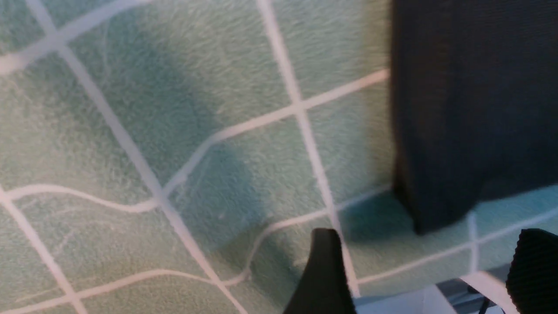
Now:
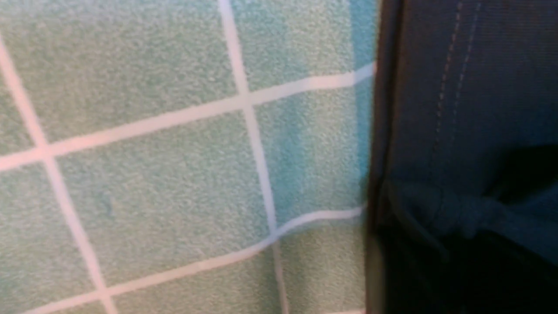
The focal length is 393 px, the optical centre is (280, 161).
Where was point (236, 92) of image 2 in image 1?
moved
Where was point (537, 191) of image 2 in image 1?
out of view
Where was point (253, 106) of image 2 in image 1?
moved
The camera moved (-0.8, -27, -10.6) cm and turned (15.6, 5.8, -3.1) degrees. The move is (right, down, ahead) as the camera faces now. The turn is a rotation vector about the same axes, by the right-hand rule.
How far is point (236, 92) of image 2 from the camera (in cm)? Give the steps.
Same point in image 1: it moved, so can't triangulate
Estimated depth ≈ 9.4 cm
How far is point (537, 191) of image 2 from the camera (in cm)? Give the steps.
Same point in image 1: out of view, so can't triangulate
Estimated depth ≈ 12.1 cm
